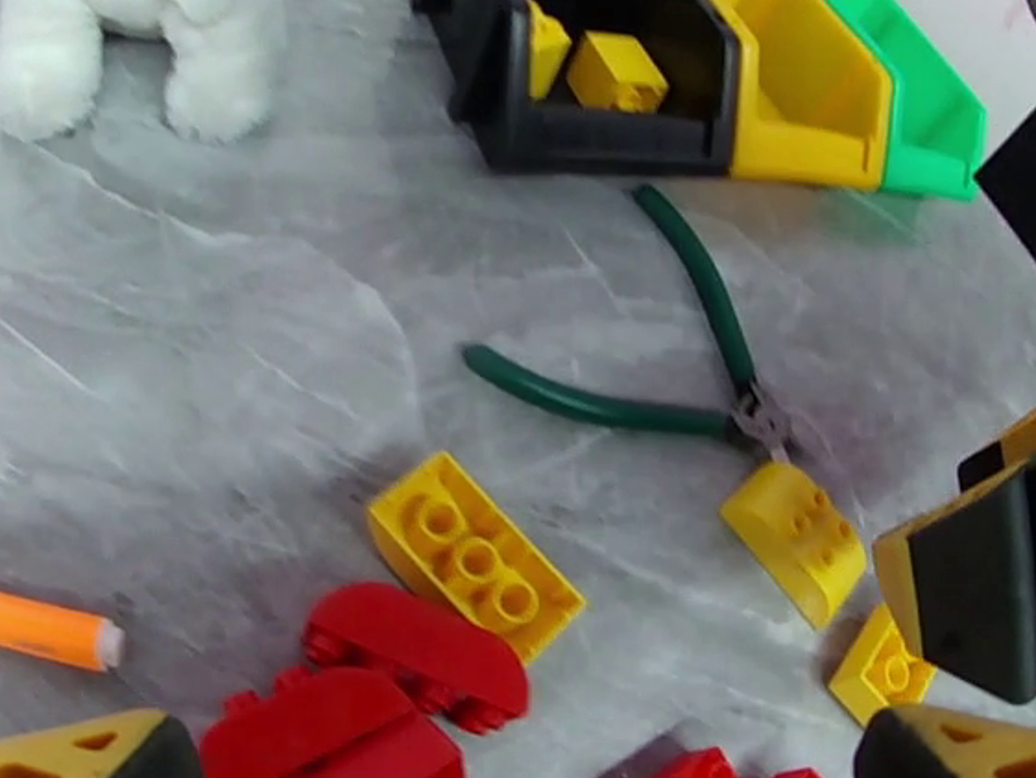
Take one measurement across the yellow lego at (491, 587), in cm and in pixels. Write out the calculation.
Real size ≈ 6.5 cm
Opposite edges: (394, 484), (546, 646)
Apparent size = √((546 − 394)² + (646 − 484)²) = 222 px
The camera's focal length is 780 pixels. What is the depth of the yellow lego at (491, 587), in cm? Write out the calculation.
Depth = focal length × real size ÷ apparent size = 780 × 6.5 ÷ 222 = 22.8 cm
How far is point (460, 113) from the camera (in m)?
0.342
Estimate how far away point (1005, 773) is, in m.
0.067
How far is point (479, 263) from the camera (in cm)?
30.9
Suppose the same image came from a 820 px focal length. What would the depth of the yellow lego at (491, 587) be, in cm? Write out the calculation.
Depth = focal length × real size ÷ apparent size = 820 × 6.5 ÷ 222 = 24.0 cm
